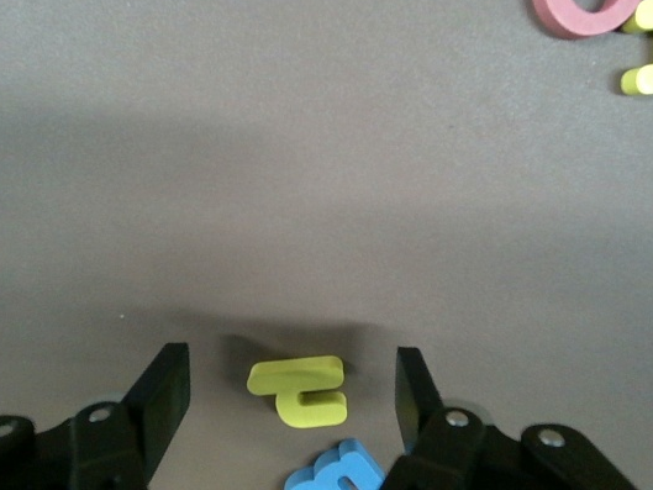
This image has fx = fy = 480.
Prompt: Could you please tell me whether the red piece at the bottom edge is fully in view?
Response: That piece is blue, and it's cut off

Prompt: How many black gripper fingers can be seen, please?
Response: Two

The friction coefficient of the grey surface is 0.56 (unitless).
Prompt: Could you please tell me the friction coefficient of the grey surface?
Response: 0.56 (unitless)

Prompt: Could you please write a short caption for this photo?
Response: Gripper above colourful foam pieces

